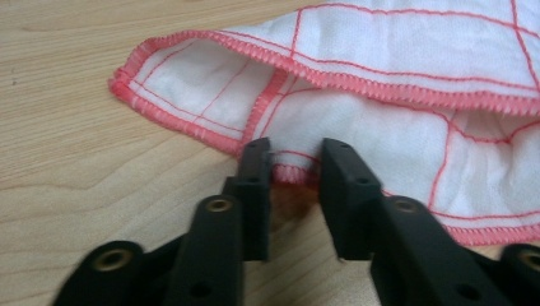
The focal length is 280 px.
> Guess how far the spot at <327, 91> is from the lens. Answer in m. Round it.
about 0.10 m
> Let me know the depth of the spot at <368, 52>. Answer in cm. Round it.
about 11 cm
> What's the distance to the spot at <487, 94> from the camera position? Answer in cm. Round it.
about 10 cm
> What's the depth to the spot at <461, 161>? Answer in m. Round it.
about 0.12 m
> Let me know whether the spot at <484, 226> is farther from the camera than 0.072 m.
yes
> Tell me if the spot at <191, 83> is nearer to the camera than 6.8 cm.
no
